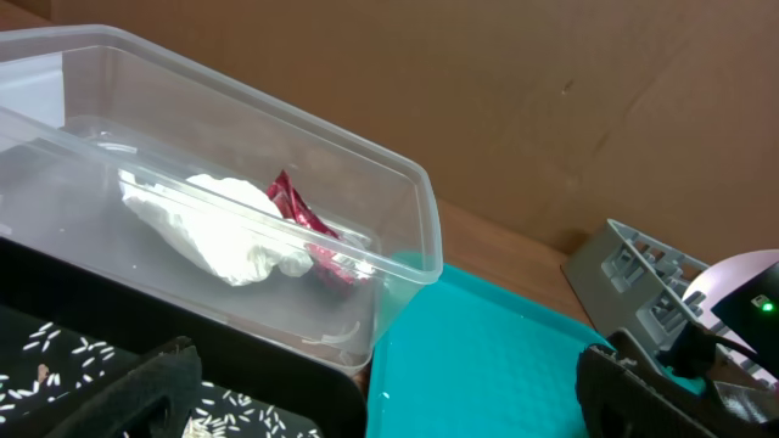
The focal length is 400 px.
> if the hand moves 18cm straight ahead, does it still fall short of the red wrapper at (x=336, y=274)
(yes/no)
no
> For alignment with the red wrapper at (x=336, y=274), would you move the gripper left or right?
From what I can see, left.
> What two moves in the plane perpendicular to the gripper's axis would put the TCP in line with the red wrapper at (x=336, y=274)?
You'd move 3.4cm left and 6.8cm down.
